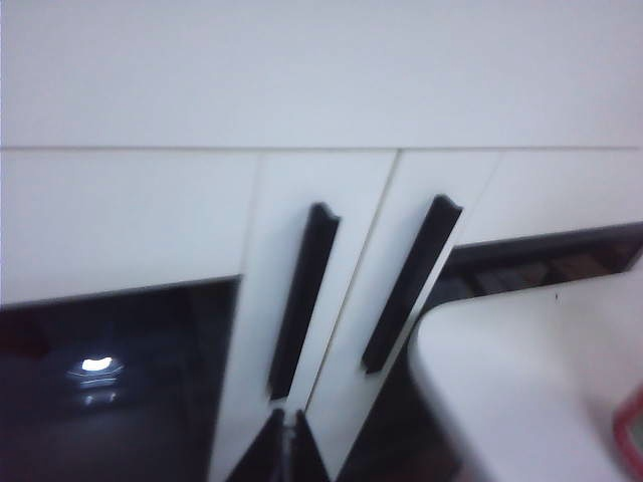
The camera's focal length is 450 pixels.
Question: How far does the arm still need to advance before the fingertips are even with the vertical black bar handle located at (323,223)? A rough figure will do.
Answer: Around 13cm forward.

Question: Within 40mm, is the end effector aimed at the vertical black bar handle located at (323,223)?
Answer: Yes.

